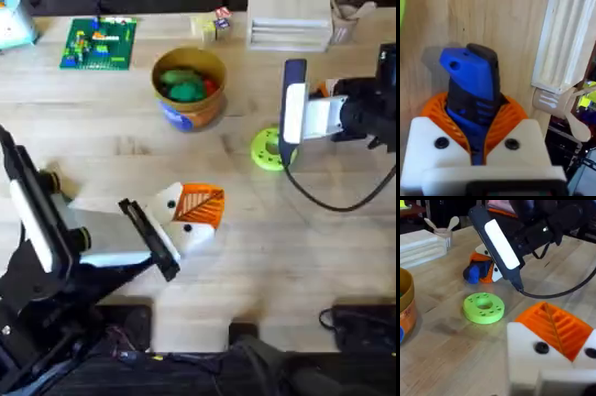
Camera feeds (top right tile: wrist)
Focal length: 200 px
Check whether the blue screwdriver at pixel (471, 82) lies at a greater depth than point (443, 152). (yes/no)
Yes
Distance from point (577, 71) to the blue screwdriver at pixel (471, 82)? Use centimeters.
About 22.4 cm, straight-line.
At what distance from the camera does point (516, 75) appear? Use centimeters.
That's 29.6 cm.
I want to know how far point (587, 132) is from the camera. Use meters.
Around 0.324 m.
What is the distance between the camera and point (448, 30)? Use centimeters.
Roughly 16.4 cm.
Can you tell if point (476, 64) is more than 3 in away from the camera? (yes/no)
Yes
